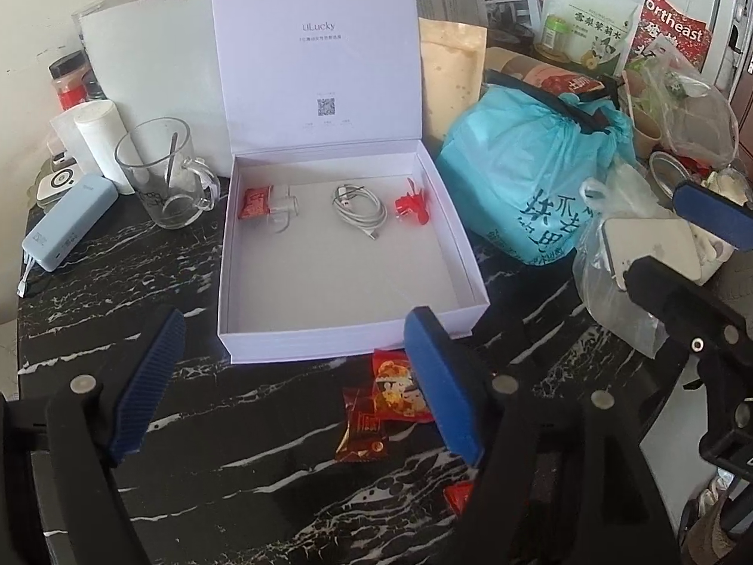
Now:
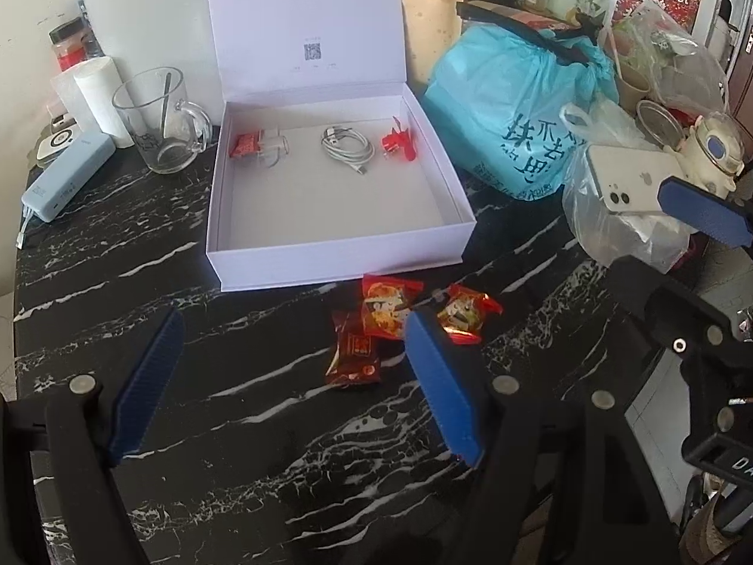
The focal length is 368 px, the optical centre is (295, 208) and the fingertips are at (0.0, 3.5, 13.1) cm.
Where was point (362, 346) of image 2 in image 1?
[372, 423]
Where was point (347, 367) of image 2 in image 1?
[356, 444]
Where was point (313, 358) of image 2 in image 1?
[323, 433]
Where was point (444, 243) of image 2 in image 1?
[456, 322]
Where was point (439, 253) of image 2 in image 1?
[451, 329]
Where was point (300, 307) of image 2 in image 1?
[310, 382]
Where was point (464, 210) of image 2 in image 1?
[477, 288]
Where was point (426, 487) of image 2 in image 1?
[427, 549]
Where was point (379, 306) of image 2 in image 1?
[389, 386]
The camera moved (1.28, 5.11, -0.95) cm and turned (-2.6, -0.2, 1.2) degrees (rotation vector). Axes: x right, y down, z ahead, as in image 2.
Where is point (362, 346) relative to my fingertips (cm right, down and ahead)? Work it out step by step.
In image 1: (372, 423)
Lens distortion: too large to triangulate
Depth: about 26.7 cm
Right of the camera: about 5.2 cm
Down from the camera: about 10.7 cm
From the fingertips = (right, down, depth) - fingertips = (5.2, 10.7, 26.7) - (0.0, 3.5, 13.1) = (5.2, 7.2, 13.6) cm
Would closing now pinch that exact spot? no
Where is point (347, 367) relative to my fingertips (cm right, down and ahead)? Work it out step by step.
In image 1: (356, 444)
Lens distortion: too large to triangulate
Depth: about 25.6 cm
Right of the camera: about 3.9 cm
Down from the camera: about 12.0 cm
From the fingertips = (right, down, depth) - fingertips = (3.9, 12.0, 25.6) - (0.0, 3.5, 13.1) = (3.9, 8.5, 12.5) cm
Would closing now pinch that exact spot? no
